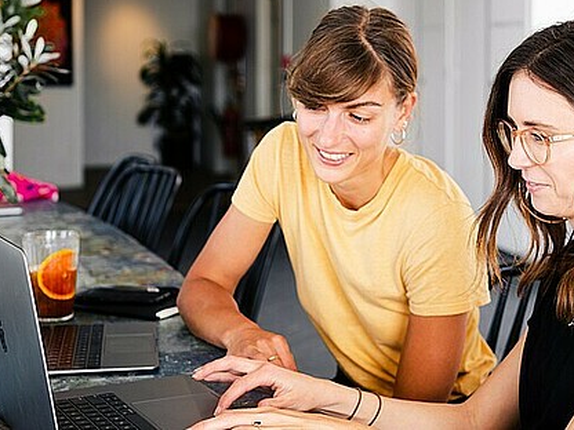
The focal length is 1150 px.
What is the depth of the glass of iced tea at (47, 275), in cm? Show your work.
Endpoints: (51, 229), (51, 322)
Actual span ≈ 18.0 cm
Apparent span = 322 − 229 = 93 px
Distance from the camera = focal length × actual span / apparent span = 1150 × 18.0 / 93 = 222.6 cm
